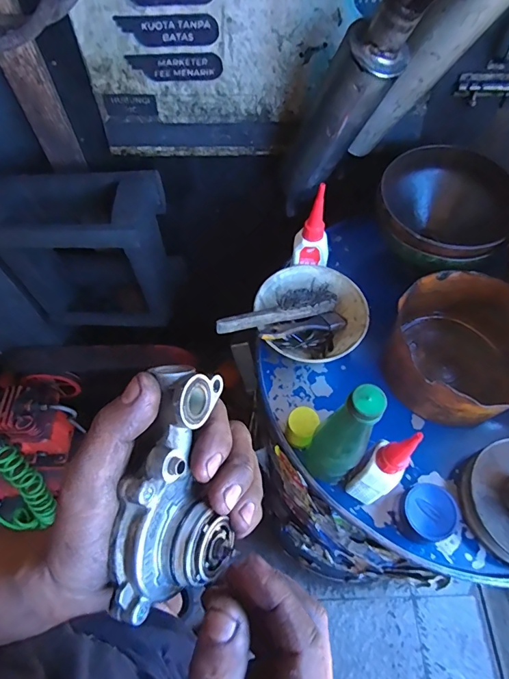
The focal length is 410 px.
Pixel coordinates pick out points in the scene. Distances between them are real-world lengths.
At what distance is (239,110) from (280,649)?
0.655 metres

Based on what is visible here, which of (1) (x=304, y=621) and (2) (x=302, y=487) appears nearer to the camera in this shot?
(1) (x=304, y=621)

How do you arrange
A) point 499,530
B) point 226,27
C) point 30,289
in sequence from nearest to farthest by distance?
1. point 499,530
2. point 226,27
3. point 30,289

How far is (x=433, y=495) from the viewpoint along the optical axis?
46.7cm

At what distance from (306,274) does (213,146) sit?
10.43 inches

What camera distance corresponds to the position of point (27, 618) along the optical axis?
0.758 ft

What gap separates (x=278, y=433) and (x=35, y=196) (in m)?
0.527

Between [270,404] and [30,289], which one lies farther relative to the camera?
[30,289]

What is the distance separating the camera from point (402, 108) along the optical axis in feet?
1.775

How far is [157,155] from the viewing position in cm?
68.2

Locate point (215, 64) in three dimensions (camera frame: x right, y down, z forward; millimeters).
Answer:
(-53, -377, 569)

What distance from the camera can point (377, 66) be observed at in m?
0.448

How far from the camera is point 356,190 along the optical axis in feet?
2.385

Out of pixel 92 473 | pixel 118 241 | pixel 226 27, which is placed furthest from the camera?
pixel 118 241

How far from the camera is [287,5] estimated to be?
1.664 feet

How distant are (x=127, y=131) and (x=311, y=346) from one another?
1.453ft

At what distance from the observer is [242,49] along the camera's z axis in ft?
1.807

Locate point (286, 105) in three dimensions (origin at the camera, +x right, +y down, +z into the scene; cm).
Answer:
(4.8, -35.1, 62.3)

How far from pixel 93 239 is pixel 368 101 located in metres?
0.424

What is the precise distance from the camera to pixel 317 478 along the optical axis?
0.496 metres

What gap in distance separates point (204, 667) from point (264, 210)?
0.795 m

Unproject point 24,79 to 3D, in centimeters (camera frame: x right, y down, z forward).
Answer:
(-32.4, -36.8, 58.5)
